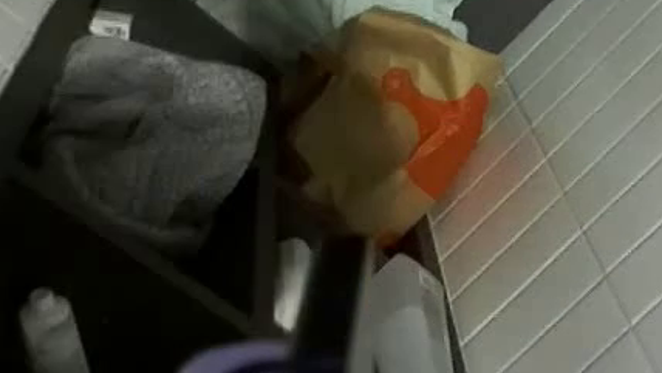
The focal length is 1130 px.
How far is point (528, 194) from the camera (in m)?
1.123
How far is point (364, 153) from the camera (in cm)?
105.0
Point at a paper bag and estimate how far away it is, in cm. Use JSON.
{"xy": [390, 121], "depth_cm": 105.4}
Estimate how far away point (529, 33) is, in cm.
136.9
